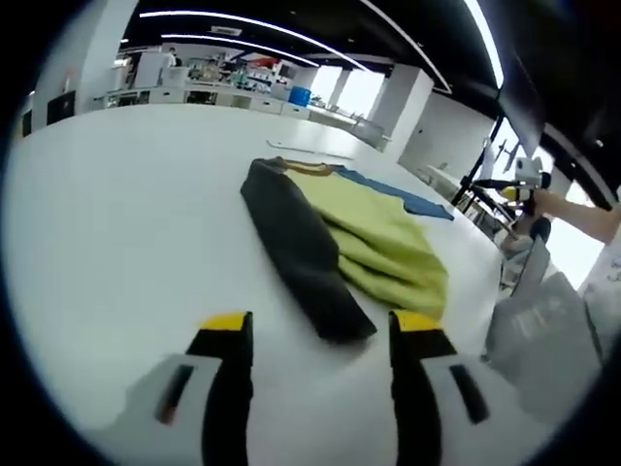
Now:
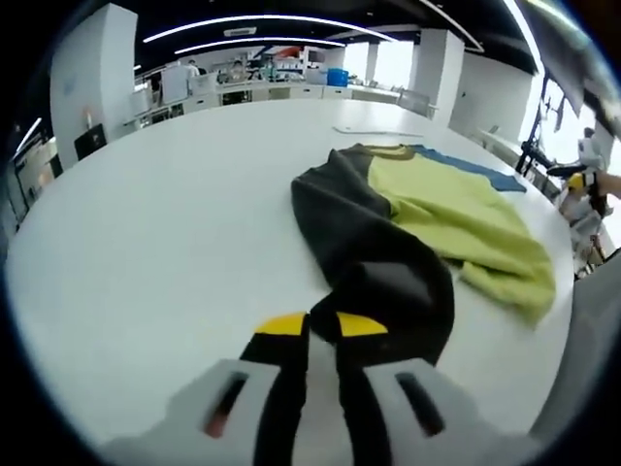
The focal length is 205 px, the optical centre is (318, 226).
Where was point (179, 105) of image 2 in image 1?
[147, 92]
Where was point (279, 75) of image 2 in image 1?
[248, 83]
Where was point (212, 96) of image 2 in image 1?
[178, 91]
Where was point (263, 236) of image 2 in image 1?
[170, 215]
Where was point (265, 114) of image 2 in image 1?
[214, 118]
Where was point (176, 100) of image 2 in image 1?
[145, 86]
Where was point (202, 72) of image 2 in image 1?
[178, 63]
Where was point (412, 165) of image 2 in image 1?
[327, 181]
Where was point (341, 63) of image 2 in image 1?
[309, 83]
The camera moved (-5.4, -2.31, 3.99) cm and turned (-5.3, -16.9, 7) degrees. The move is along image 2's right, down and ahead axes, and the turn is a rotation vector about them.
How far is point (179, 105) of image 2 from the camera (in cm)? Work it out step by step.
Same point in image 1: (147, 92)
Lens distortion: too large to triangulate
Depth by eye ≈ 146.6 cm
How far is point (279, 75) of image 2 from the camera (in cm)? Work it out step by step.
Same point in image 1: (248, 83)
Lens distortion: too large to triangulate
Depth by eye ≈ 462.8 cm
